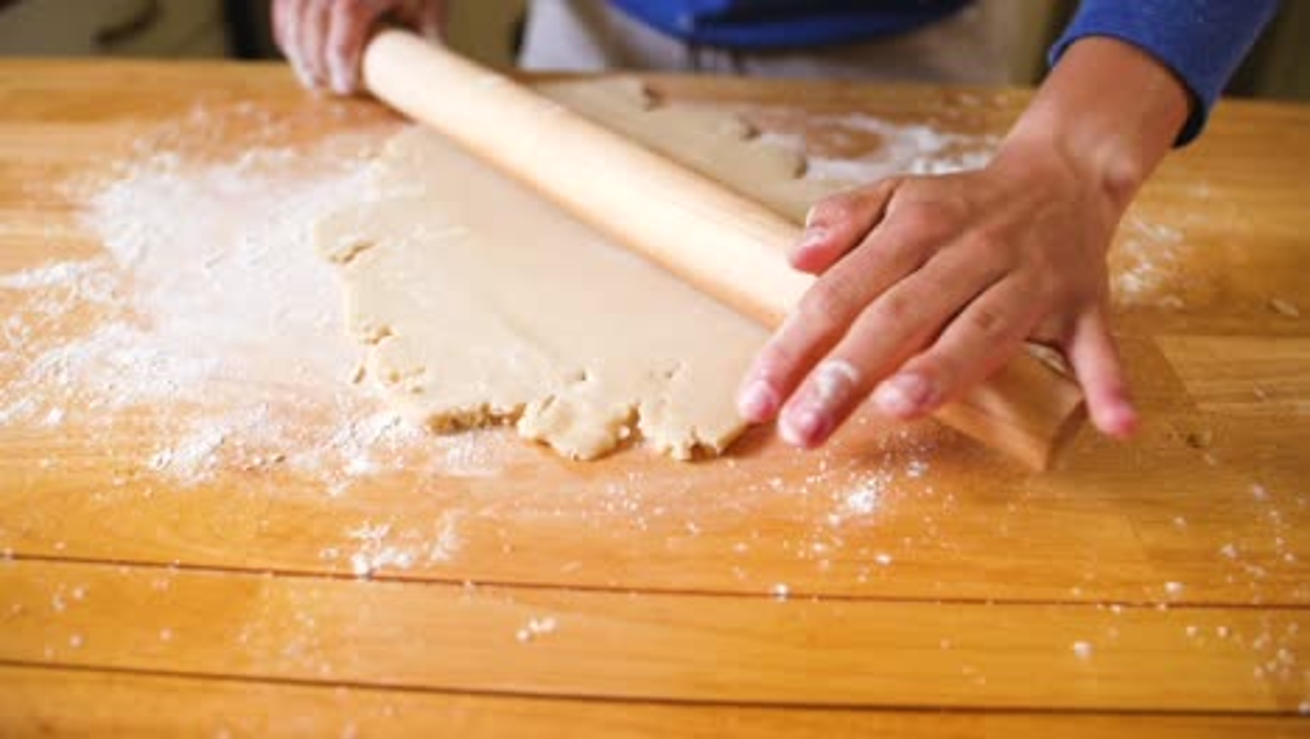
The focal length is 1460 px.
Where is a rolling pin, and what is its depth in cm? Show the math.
Pixel: (673, 216)
Edges: (370, 48), (1065, 435)
Size in pixels = √((1065 - 370)² + (435 - 48)²) = 795 px
True size ≈ 36.5 cm
Distance = focal length × true size / size in pixels = 1460 × 36.5 / 795 = 67.0 cm
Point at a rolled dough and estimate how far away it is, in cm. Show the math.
Pixel: (547, 295)
Edges: (323, 250), (765, 334)
Size in pixels = √((765 - 323)² + (334 - 250)²) = 450 px
True size ≈ 20.4 cm
Distance = focal length × true size / size in pixels = 1460 × 20.4 / 450 = 66.2 cm
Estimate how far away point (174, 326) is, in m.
0.671
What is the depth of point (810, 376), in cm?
54.5
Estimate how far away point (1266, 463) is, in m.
0.604
